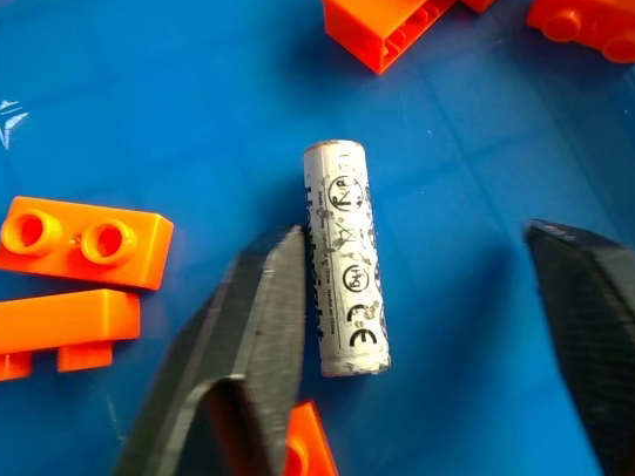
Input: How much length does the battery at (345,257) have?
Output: Around 5 centimetres
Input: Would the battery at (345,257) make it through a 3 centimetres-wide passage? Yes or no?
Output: Yes
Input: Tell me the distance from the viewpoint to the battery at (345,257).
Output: Around 10 centimetres
